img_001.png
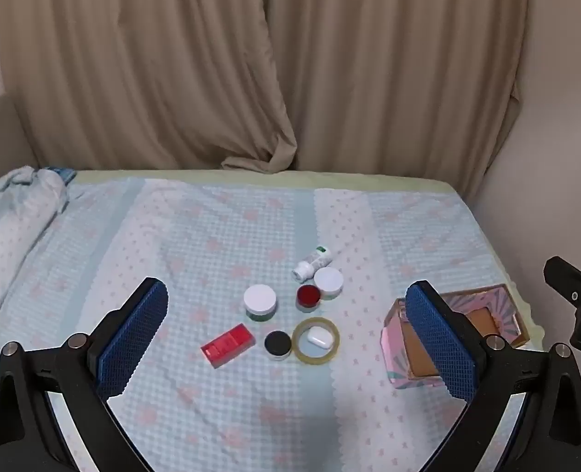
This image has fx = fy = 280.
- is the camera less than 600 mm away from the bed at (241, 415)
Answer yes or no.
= yes
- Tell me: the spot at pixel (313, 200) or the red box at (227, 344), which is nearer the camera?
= red box at (227, 344)
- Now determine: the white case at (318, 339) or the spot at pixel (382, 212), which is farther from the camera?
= spot at pixel (382, 212)
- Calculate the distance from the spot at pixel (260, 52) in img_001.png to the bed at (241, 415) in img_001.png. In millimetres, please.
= 869
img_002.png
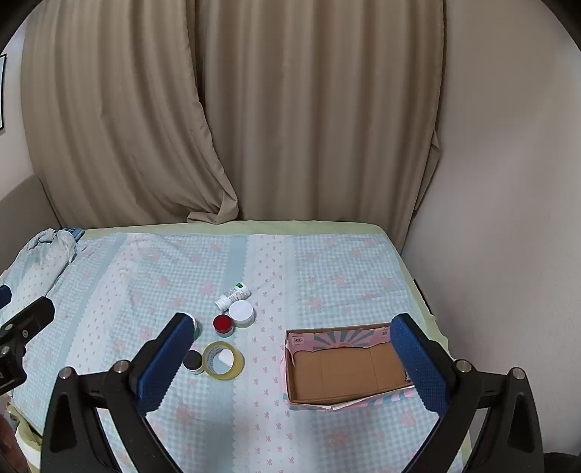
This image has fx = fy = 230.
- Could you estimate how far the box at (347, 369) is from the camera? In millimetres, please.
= 476
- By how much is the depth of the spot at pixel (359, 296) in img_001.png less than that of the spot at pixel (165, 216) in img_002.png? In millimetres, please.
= 343
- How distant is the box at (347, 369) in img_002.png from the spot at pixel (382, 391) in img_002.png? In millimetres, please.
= 133
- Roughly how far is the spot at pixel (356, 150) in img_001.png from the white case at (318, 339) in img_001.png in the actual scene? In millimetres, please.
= 685
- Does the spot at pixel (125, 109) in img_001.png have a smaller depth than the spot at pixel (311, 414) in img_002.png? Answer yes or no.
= no
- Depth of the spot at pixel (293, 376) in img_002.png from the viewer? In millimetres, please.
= 461
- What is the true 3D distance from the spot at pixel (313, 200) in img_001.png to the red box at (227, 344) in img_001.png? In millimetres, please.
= 543
